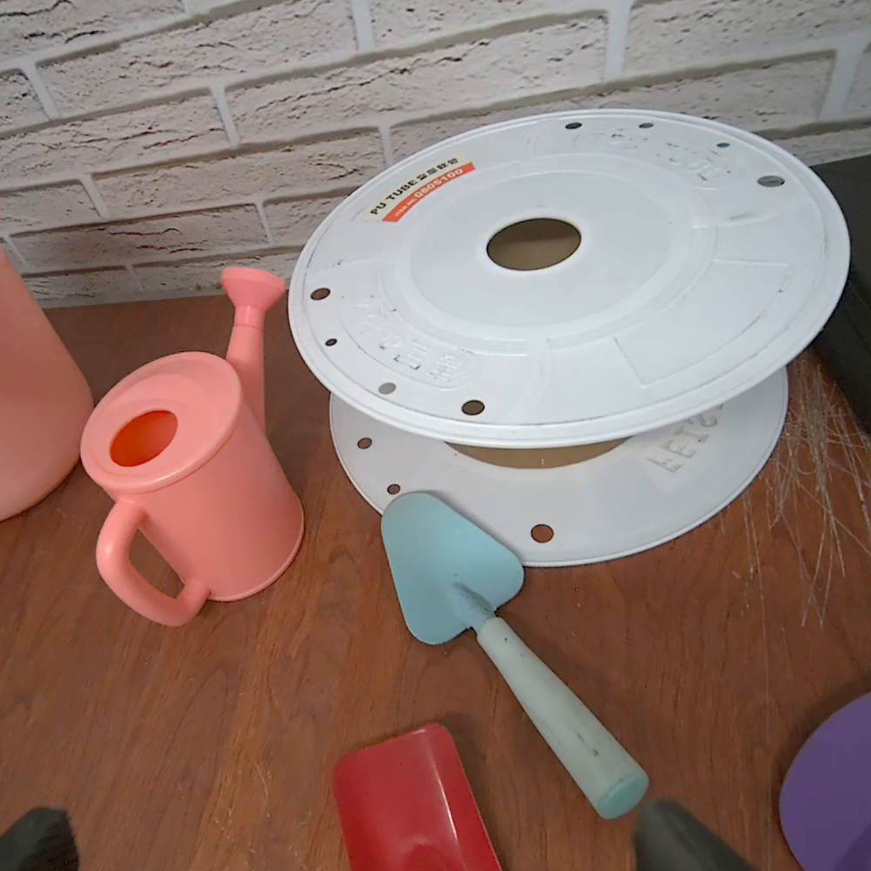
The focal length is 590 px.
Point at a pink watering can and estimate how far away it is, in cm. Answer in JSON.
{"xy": [197, 480], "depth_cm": 30.7}
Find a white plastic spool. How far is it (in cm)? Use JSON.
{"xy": [634, 288], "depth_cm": 30.8}
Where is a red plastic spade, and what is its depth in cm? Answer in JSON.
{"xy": [420, 860], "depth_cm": 27.1}
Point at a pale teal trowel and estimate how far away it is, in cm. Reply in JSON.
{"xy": [449, 570], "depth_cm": 34.3}
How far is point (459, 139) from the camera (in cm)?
43.7
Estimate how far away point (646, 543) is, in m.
0.33
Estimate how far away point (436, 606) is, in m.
0.33
